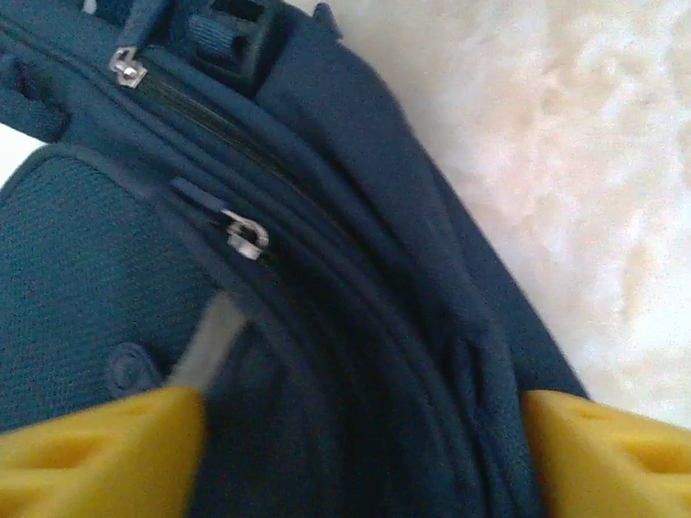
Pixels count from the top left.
Quick one: fingertip distance to the bag at 233,162? Measure in mm. A rough figure will do.
About 73 millimeters straight-line.
